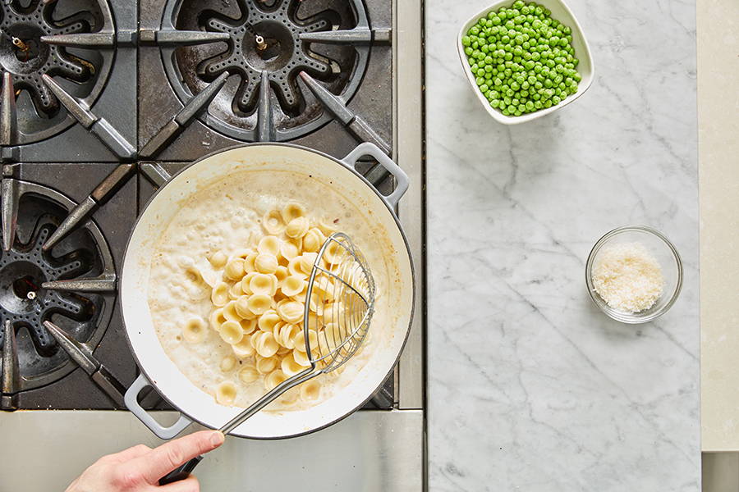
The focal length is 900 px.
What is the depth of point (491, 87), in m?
0.909
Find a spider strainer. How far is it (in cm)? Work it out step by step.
Location: (322, 325)
Endpoints: (167, 483), (366, 261)
Span in the image = sqrt((366 - 167)^2 + (483 - 261)^2) = 298 px
Physical span: about 29.5 cm
Depth = focal length * physical span / span in the image = 900 * 29.5 / 298 = 89.1 cm
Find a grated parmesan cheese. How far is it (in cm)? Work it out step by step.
Location: (627, 277)
Endpoints: (600, 251), (655, 302)
Span in the image = sqrt((655 - 600)^2 + (302 - 251)^2) = 75 px
Physical span: about 7.7 cm
Depth = focal length * physical span / span in the image = 900 * 7.7 / 75 = 92.4 cm
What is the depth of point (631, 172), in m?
0.943
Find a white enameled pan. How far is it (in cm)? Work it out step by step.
Location: (139, 289)
Endpoints: (144, 421), (381, 151)
Span in the image = sqrt((381 - 144)^2 + (421 - 151)^2) = 359 px
Physical span: about 36.2 cm
Depth = focal length * physical span / span in the image = 900 * 36.2 / 359 = 90.8 cm
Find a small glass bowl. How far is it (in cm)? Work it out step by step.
Location: (661, 257)
Endpoints: (636, 225), (645, 322)
Span in the image = sqrt((645 - 636)^2 + (322 - 225)^2) = 97 px
Physical span: about 10.0 cm
Depth = focal length * physical span / span in the image = 900 * 10.0 / 97 = 92.8 cm
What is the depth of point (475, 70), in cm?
90.7
